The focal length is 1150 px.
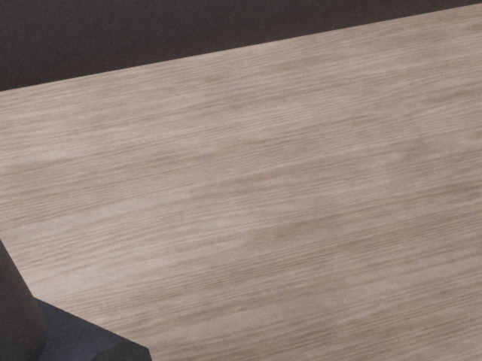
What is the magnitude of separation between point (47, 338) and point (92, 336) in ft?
0.060

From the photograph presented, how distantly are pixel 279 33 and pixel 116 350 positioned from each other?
0.146 meters

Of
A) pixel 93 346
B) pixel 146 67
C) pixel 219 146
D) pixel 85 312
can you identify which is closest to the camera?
pixel 93 346

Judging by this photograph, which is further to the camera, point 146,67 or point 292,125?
point 146,67

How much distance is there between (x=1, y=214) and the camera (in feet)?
2.384

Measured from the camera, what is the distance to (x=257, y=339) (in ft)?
2.098

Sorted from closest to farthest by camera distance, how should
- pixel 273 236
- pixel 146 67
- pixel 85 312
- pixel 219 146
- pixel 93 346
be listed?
pixel 93 346
pixel 85 312
pixel 273 236
pixel 219 146
pixel 146 67

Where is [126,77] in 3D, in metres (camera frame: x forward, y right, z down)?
(0.856, -0.086, -0.077)

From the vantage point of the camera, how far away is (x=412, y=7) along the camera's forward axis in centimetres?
41.6

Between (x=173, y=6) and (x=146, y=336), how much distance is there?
333 millimetres

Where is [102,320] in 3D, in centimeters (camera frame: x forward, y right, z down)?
(65.1, -7.9, 8.0)

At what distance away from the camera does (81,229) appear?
71.5cm

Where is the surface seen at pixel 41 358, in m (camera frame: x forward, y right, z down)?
(0.433, -0.076, 0.067)

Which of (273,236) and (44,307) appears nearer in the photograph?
(44,307)

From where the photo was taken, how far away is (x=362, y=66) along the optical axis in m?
0.869

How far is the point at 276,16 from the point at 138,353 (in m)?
0.165

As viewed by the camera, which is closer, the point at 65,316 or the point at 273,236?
the point at 65,316

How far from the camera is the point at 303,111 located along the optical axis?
82.0 cm

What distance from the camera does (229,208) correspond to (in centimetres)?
73.2

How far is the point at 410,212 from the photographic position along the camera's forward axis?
2.393 ft

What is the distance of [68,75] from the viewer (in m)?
0.344

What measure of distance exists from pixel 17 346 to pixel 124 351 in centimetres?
5.4

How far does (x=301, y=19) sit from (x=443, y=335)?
1.026 feet
